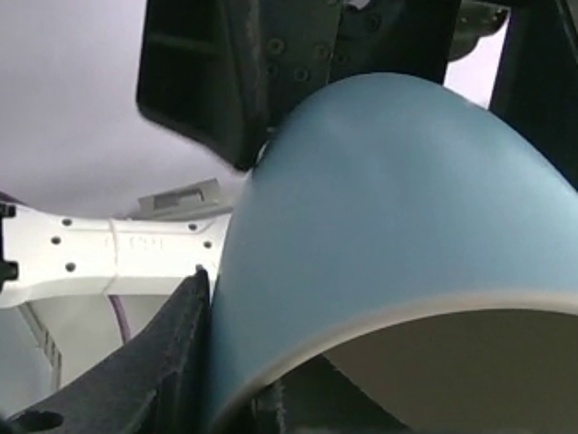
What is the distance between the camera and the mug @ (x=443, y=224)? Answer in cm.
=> about 9.6 centimeters
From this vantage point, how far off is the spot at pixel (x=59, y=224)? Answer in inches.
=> about 19.4 inches
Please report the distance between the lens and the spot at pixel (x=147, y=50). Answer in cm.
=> about 20.1 centimeters
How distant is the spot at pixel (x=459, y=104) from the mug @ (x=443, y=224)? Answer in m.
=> about 0.051 meters
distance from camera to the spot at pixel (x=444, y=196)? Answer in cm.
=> about 10.3 centimeters
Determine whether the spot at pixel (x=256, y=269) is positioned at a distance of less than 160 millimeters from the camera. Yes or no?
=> yes
